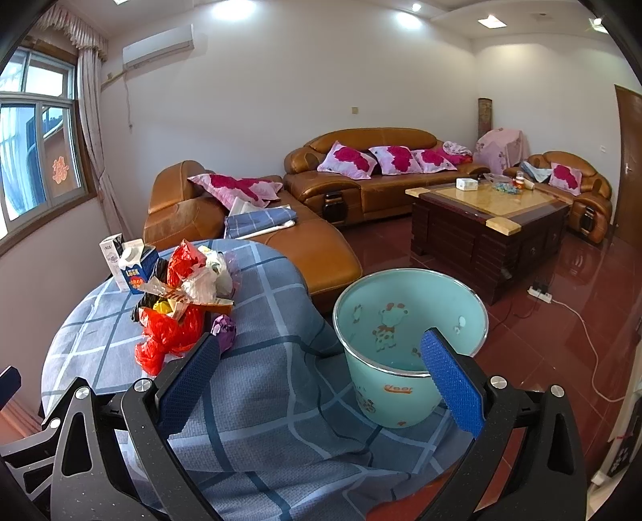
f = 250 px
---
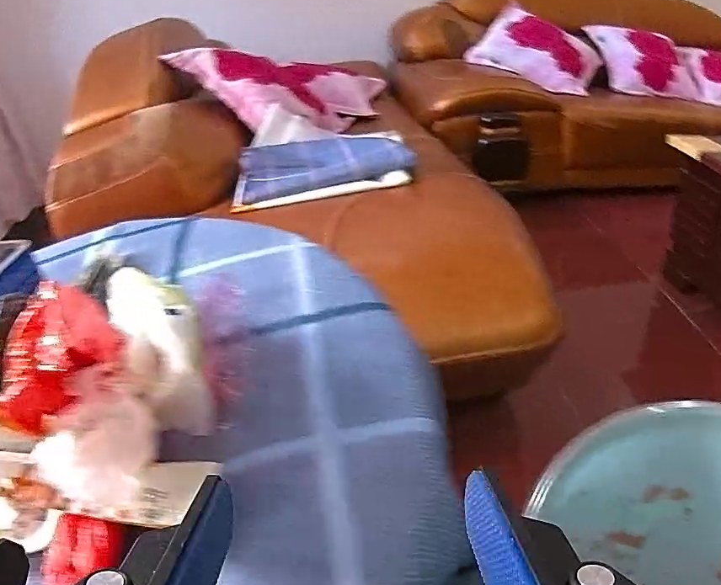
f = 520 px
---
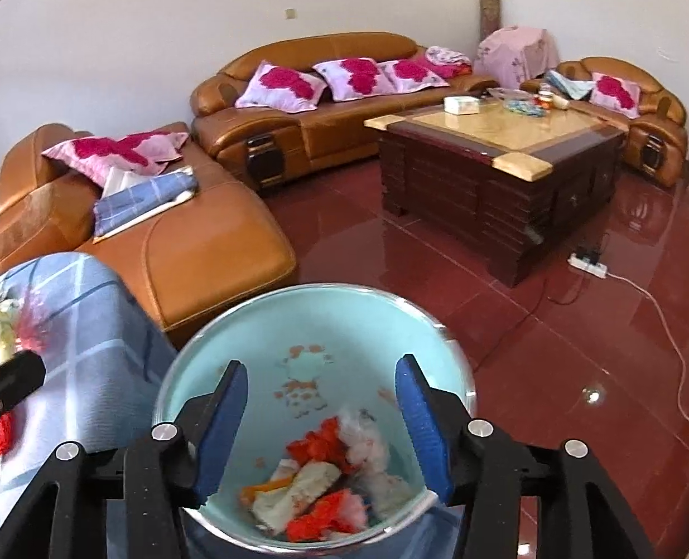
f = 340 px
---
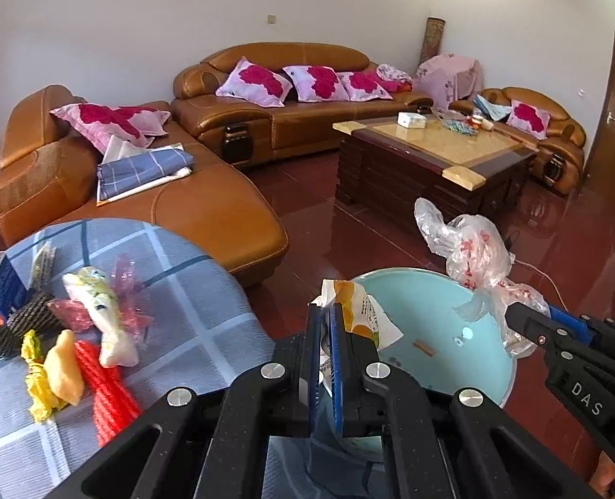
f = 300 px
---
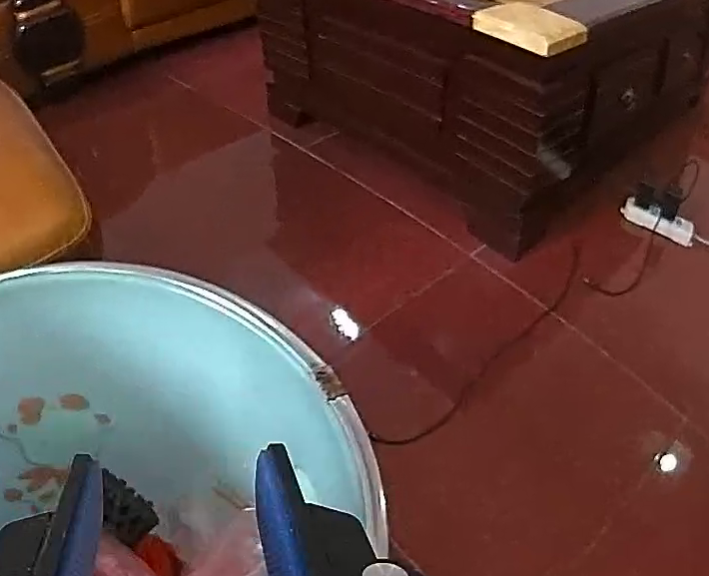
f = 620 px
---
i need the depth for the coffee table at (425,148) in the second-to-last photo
4.0 feet

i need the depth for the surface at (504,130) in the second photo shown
5.5 feet

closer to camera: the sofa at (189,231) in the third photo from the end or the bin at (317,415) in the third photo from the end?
the bin

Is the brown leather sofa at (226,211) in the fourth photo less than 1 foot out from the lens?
no

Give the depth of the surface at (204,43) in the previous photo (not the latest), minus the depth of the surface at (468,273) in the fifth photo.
2.8 feet

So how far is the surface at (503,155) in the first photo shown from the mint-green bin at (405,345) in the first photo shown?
11.6 feet

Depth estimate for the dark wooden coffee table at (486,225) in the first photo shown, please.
3.2 feet

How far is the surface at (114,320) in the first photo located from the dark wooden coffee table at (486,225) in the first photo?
4.5 feet

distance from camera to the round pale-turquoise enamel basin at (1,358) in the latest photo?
0.8 feet

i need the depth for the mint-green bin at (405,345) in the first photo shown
1.5 feet

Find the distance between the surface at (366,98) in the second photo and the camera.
6.1 feet

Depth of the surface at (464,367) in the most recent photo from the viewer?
3.2 feet

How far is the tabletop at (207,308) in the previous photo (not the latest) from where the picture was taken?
0.9 feet

